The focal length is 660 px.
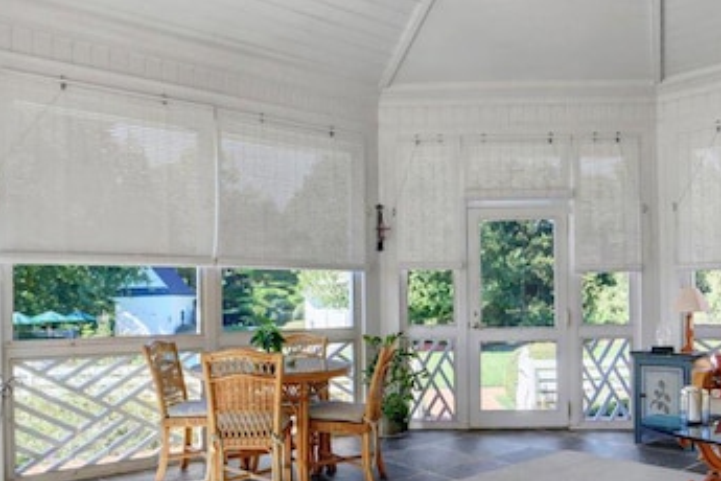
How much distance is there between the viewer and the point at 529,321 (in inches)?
234

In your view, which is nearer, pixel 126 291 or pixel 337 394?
pixel 126 291

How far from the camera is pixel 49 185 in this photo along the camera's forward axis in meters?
4.36

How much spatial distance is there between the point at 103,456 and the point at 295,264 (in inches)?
80.6

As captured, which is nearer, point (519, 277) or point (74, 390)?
point (74, 390)

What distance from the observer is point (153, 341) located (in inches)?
183

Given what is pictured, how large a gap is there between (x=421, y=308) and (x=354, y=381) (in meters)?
0.90

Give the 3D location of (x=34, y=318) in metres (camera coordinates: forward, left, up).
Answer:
(4.37, 2.14, -0.53)

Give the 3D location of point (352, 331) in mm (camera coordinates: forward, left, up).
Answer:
(5845, 71, -824)

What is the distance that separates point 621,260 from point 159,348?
400 centimetres

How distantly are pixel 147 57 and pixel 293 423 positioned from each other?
279 centimetres

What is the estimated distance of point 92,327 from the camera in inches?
180

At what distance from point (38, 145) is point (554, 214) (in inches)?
165

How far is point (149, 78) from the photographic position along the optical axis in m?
4.88

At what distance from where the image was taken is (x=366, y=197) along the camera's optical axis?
236 inches

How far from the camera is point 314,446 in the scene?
4285 millimetres

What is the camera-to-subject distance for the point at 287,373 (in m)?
3.76

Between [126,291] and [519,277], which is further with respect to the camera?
[519,277]

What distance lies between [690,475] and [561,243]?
2.39 m

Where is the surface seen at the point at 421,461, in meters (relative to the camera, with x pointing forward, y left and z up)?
(4.69, -0.45, -1.62)

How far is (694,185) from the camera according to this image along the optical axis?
5.75 metres

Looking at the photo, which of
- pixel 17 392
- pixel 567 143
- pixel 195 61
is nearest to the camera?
pixel 17 392

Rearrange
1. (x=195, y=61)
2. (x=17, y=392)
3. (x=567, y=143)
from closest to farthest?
(x=17, y=392), (x=195, y=61), (x=567, y=143)
